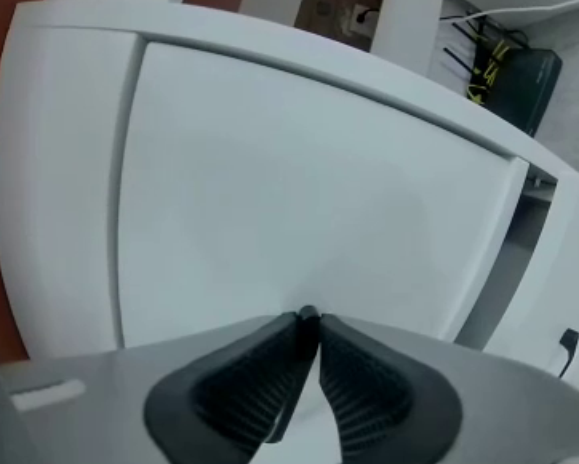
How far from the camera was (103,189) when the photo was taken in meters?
0.093

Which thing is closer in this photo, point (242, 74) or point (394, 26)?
point (242, 74)

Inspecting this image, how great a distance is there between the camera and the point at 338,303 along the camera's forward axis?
0.114 metres

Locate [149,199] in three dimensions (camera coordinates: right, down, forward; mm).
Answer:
(-61, -13, 98)

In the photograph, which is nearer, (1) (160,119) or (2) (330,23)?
(1) (160,119)

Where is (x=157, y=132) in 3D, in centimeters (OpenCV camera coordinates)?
(-5.5, -4.0, 8.8)

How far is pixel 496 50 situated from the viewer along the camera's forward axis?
1.385 ft

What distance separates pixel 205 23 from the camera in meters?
0.071

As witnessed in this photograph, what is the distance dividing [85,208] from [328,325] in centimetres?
12.0

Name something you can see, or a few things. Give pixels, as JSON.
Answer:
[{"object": "table", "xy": [279, 167]}]

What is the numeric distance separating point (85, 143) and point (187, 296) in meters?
0.083

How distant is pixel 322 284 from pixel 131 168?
0.098 m

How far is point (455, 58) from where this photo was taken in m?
0.467

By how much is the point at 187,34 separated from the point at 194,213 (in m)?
0.073

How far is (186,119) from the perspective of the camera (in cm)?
8.8

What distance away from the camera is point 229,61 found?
81 mm

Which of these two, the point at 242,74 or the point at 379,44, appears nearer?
the point at 242,74

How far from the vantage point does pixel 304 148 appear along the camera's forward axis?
0.306ft
